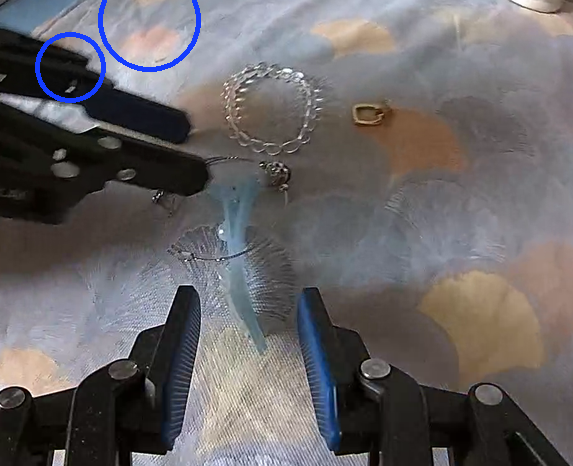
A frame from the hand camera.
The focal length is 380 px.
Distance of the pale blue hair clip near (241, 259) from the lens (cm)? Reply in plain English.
The pale blue hair clip near (241, 259) lies at roughly 15.2 centimetres from the camera.
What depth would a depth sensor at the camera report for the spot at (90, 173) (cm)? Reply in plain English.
The spot at (90, 173) has a depth from the camera of 10.9 centimetres.
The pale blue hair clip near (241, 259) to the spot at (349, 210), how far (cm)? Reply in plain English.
In the real scene, the pale blue hair clip near (241, 259) and the spot at (349, 210) are separated by 4.9 centimetres, point to point.
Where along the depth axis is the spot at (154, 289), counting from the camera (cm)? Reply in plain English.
Relative to the camera, the spot at (154, 289) sits at a depth of 14.8 centimetres.
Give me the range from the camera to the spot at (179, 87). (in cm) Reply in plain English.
From the lens, the spot at (179, 87) is about 20.9 centimetres away.
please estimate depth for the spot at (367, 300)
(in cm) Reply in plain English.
Seen from the camera, the spot at (367, 300) lies at a depth of 14.0 centimetres.
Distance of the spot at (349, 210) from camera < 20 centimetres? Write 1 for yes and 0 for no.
1
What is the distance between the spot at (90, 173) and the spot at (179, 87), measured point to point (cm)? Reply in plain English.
The spot at (90, 173) and the spot at (179, 87) are 12.1 centimetres apart.
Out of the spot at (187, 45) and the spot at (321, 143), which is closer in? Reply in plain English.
Looking at the spot at (187, 45) and the spot at (321, 143), what sits nearer the lens is the spot at (321, 143).
